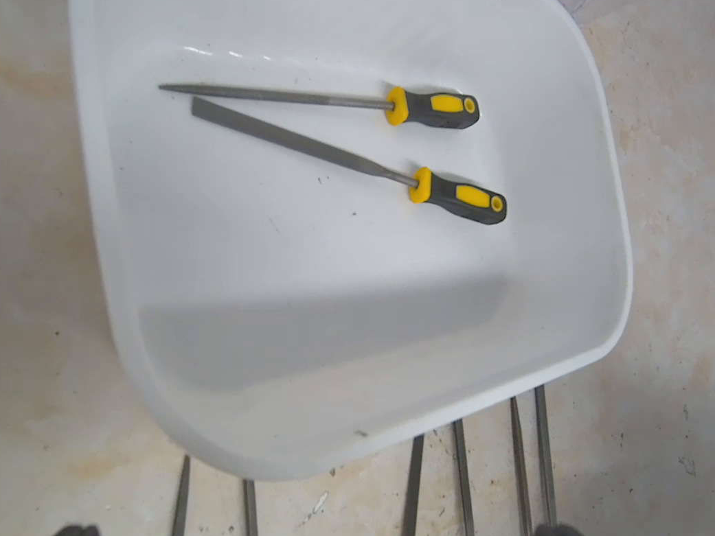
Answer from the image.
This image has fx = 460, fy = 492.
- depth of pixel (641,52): 18 in
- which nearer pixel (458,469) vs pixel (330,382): Pixel (330,382)
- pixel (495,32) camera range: 9 in
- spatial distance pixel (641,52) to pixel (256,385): 18 in
